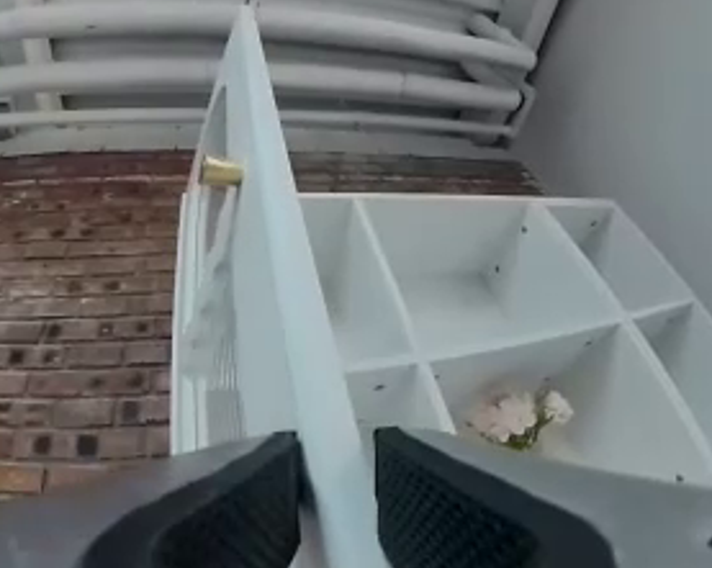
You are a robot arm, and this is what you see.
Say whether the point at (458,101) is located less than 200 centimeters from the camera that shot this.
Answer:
Yes.
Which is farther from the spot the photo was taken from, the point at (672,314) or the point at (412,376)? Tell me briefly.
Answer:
Farther: the point at (672,314)
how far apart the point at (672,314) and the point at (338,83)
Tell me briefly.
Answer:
Close to 105.0 centimeters.
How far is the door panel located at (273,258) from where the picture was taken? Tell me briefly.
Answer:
Looks like 14.5 centimeters.
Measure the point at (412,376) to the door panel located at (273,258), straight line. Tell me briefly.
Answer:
Estimated: 37.3 centimeters.
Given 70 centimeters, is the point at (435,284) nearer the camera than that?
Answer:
No.
